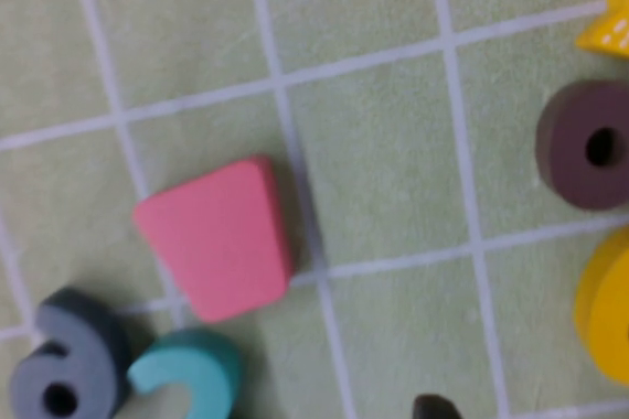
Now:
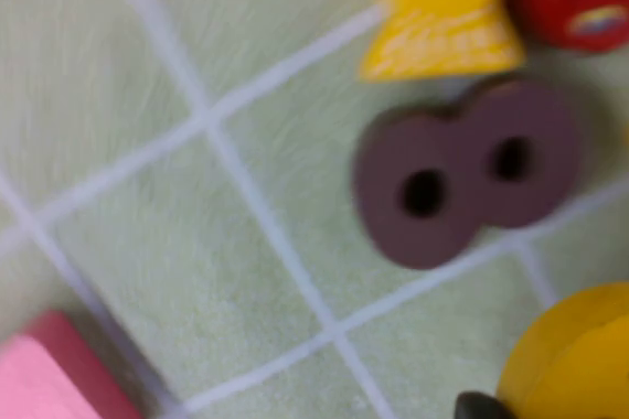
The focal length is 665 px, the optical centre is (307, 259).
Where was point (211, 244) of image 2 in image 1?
[409, 142]
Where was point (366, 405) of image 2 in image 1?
[477, 318]
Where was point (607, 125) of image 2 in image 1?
out of view
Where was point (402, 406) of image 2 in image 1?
[505, 328]
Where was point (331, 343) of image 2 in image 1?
[471, 256]
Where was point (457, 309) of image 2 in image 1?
[582, 259]
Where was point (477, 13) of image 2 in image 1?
out of view
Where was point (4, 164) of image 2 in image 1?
[279, 28]
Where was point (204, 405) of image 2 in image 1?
[347, 275]
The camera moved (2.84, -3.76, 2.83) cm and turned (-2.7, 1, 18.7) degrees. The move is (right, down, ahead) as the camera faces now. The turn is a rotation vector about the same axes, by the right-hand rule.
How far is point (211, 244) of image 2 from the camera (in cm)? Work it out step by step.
Match in image 1: (409, 142)
Lens distortion: small
With the camera's turn undone = (409, 142) rotated by (2.7, -1, -18.7) degrees = (350, 85)
Parallax in y = 85 − 244 = -159 px
Pixels from centre = 85 − 259 = -174 px
Depth = (focal length × move down − pixels from centre × move ahead) / parallax = (665 × (-3.76) − (-174) × 2.83) / (-159) = (-2500.4 − (-492.42)) / (-159) = -2007.98 / (-159) = 12.6 cm
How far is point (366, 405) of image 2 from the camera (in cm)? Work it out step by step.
Match in image 1: (477, 318)
Lens distortion: small
With the camera's turn undone = (477, 318) rotated by (2.7, -1, -18.7) degrees = (470, 232)
Parallax in y = 232 − 405 = -173 px
Pixels from centre = 232 − 259 = -27 px
Depth = (focal length × move down − pixels from centre × move ahead) / parallax = (665 × (-3.76) − (-27) × 2.83) / (-173) = (-2500.4 − (-76.41)) / (-173) = -2423.99 / (-173) = 14.0 cm
